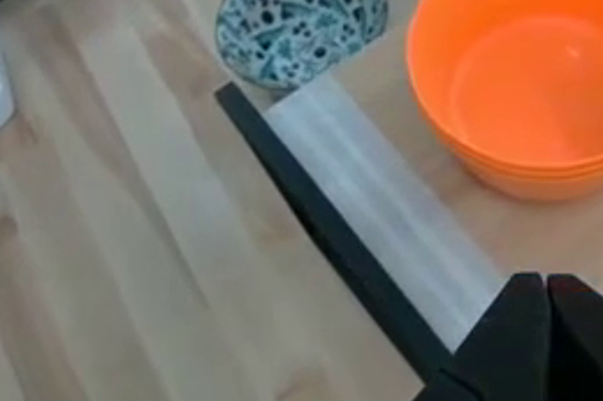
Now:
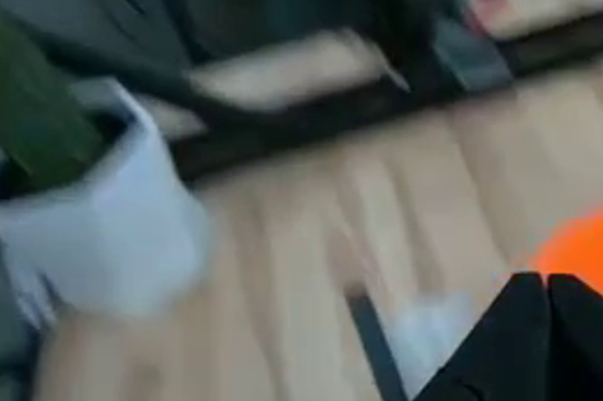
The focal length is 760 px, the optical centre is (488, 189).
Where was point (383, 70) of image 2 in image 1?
out of view
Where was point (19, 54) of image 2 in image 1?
out of view
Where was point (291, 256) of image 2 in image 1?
[115, 72]
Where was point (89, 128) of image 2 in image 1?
out of view
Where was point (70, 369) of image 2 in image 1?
out of view
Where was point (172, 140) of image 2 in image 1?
out of view
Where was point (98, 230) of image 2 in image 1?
out of view
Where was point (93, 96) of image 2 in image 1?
out of view
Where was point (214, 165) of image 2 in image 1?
out of view
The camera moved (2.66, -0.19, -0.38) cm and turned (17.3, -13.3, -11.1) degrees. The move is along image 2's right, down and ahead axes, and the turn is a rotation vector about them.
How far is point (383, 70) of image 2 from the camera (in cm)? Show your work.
Same point in image 1: out of view, so can't triangulate
Depth ≈ 78.7 cm
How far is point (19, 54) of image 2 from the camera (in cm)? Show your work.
Same point in image 1: out of view, so can't triangulate
Depth ≈ 50.0 cm
